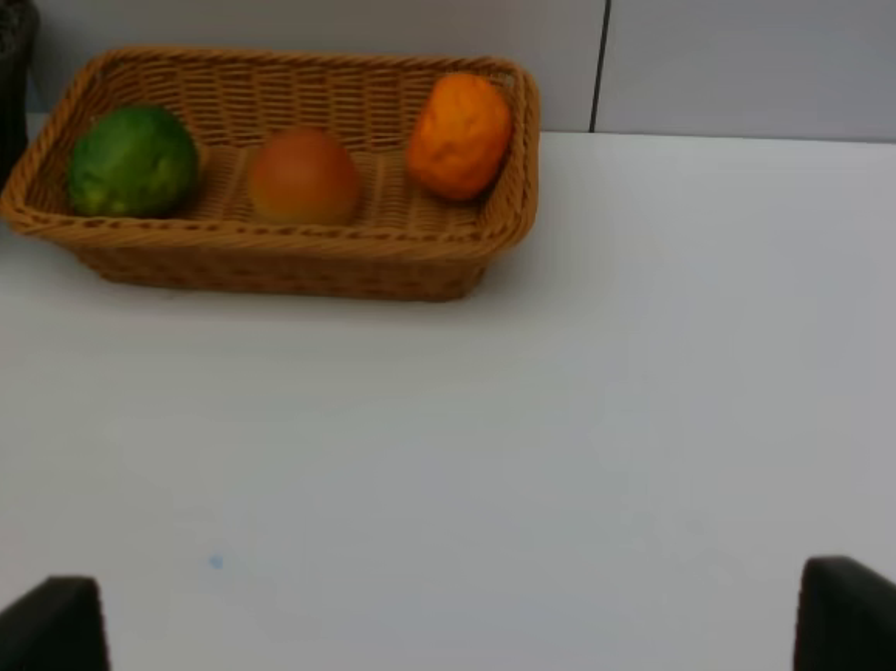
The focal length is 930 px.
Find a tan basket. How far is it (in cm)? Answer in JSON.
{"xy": [412, 246], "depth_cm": 49.3}
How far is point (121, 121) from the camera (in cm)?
55.8
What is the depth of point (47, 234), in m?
0.514
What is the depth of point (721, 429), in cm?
48.7
